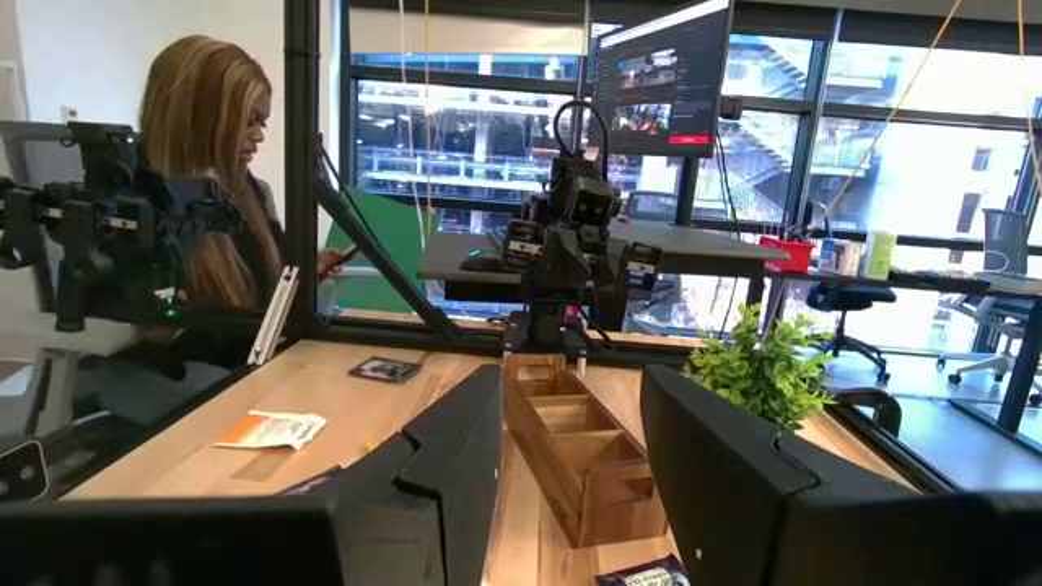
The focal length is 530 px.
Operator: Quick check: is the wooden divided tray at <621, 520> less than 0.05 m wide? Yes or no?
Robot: no
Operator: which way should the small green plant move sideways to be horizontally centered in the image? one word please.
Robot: left
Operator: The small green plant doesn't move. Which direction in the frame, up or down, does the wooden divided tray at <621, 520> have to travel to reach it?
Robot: up
